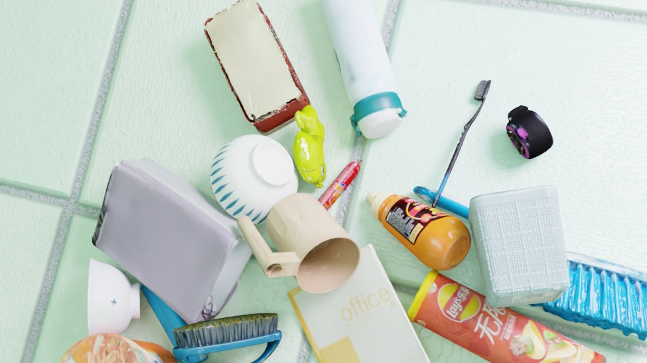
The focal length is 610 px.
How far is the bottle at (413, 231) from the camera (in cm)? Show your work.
Edges: (373, 192), (455, 266)
Actual size ≈ 13.7 cm
Size in pixels = √((455 - 373)² + (266 - 192)²) = 110 px
Depth = focal length · actual size / size in pixels = 610 · 13.7 / 110 = 76.0 cm
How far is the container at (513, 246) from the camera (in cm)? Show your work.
Edges: (510, 190), (527, 304)
Actual size ≈ 12.7 cm
Size in pixels = √((527 - 510)² + (304 - 190)²) = 115 px
Depth = focal length · actual size / size in pixels = 610 · 12.7 / 115 = 67.4 cm
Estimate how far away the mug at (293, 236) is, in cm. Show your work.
Edges: (277, 201), (329, 291)
Actual size ≈ 12.5 cm
Size in pixels = √((329 - 277)² + (291 - 201)²) = 104 px
Depth = focal length · actual size / size in pixels = 610 · 12.5 / 104 = 73.3 cm
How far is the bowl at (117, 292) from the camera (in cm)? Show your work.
Edges: (91, 258), (91, 335)
Actual size ≈ 10.4 cm
Size in pixels = 335 - 258 = 77 px
Depth = focal length · actual size / size in pixels = 610 · 10.4 / 77 = 82.4 cm
